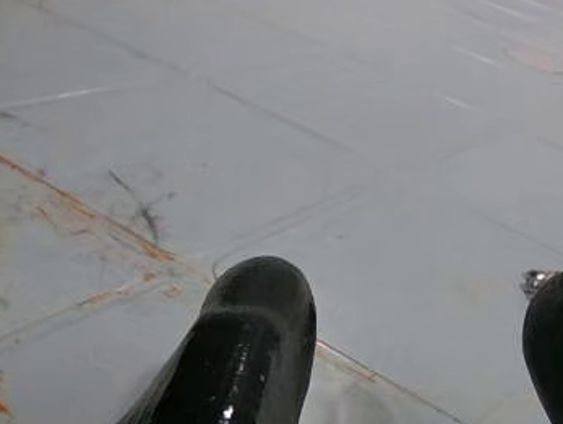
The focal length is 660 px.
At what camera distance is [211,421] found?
6.4 cm

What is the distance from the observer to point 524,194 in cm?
28.1

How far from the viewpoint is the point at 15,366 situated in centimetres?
15.5

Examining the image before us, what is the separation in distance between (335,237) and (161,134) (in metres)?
0.086

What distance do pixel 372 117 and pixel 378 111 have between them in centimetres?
1.2

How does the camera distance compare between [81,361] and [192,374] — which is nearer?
[192,374]

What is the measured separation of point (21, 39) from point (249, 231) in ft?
0.556

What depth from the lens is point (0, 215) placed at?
0.204 metres

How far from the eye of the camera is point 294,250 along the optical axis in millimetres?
214

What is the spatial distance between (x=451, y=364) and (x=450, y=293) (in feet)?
0.114

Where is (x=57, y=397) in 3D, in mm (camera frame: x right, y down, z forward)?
(-49, 41, 150)

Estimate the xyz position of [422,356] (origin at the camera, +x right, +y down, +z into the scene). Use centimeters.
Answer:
(4.0, 4.1, 18.0)

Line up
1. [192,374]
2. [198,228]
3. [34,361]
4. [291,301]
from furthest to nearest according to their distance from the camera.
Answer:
[198,228] > [34,361] > [291,301] > [192,374]

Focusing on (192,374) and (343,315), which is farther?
(343,315)

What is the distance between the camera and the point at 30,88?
0.915 feet

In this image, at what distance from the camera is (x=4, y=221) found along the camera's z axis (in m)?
0.202

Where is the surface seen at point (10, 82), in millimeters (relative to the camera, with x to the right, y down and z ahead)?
(-107, -52, 280)

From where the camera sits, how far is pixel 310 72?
360 mm

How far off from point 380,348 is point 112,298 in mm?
74

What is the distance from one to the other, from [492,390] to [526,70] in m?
0.348

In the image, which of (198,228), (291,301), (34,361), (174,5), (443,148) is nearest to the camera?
(291,301)

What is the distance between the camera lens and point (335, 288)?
201mm

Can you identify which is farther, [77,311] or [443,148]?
[443,148]
